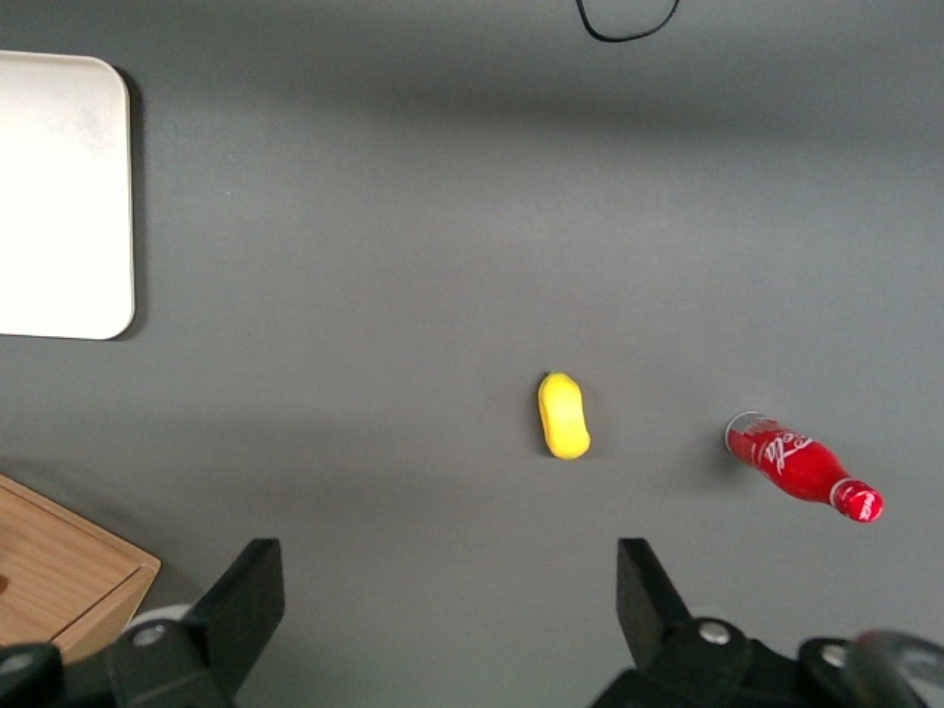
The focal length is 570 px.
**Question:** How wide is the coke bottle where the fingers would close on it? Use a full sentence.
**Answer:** Width-wise, the coke bottle comes in at 51 millimeters.

